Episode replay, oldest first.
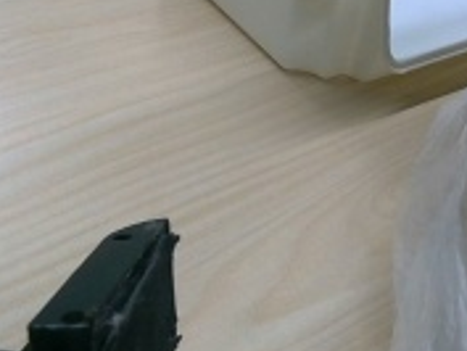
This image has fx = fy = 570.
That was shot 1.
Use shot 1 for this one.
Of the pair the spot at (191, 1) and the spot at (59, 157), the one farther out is the spot at (191, 1).
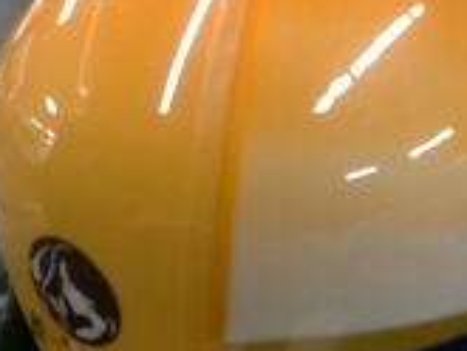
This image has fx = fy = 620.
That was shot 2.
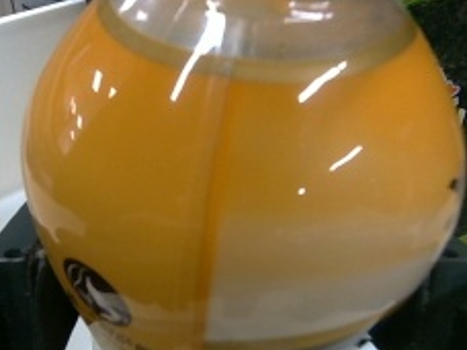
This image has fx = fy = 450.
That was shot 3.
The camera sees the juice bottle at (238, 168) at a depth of 2.0 inches.
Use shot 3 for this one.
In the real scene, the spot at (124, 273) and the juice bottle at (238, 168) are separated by 0.8 inches, point to point.
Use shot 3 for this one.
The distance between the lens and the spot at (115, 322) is 2.4 inches.
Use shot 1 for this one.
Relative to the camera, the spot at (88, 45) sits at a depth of 12.1 inches.
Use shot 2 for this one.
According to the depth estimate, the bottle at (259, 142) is 2.0 inches from the camera.
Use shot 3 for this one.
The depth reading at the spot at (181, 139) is 2.0 inches.
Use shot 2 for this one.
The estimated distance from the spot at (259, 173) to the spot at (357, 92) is 0.4 inches.
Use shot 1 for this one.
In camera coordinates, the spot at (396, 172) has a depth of 10.1 inches.
